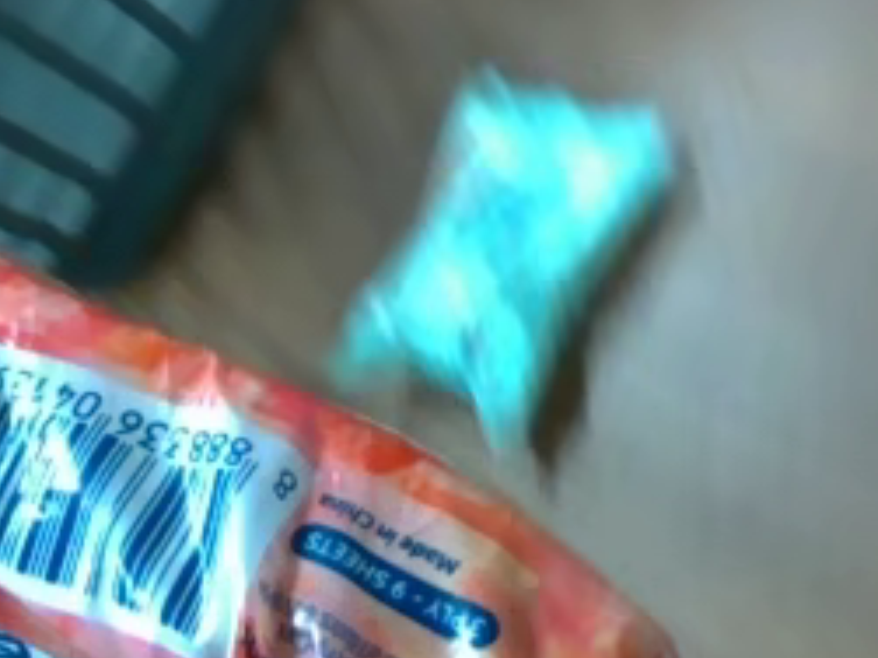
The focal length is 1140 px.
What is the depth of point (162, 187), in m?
0.52
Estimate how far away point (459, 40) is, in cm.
44.4
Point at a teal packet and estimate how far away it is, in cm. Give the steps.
Pixel: (554, 169)
Endpoints: (440, 383), (582, 103)
Apparent span = √((582 − 440)² + (383 − 103)²) = 314 px
Physical span ≈ 10.8 cm
Depth = focal length × physical span / apparent span = 1140 × 10.8 / 314 = 39.2 cm
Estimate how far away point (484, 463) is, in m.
0.39
